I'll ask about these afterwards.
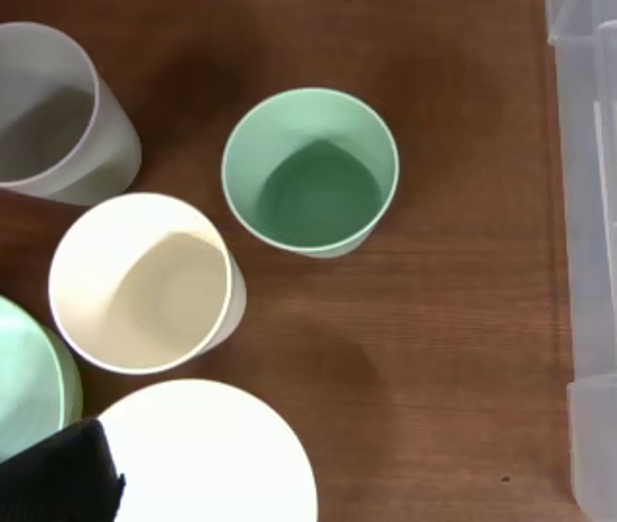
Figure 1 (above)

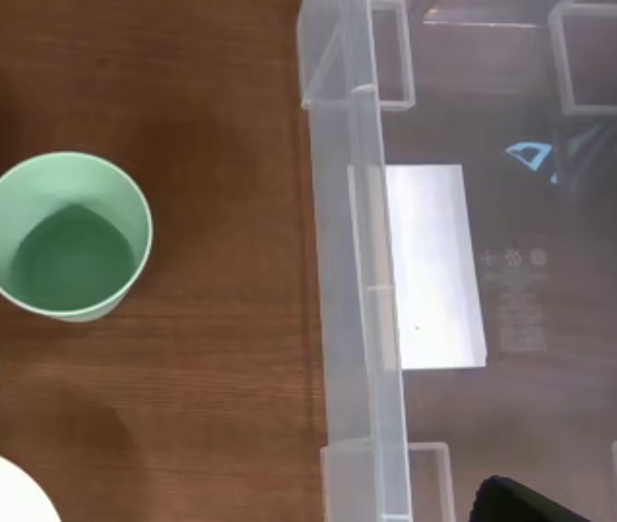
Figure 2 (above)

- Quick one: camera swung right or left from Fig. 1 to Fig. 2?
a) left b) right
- b
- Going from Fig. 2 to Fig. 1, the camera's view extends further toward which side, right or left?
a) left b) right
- a
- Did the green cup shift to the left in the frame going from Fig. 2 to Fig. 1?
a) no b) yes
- a
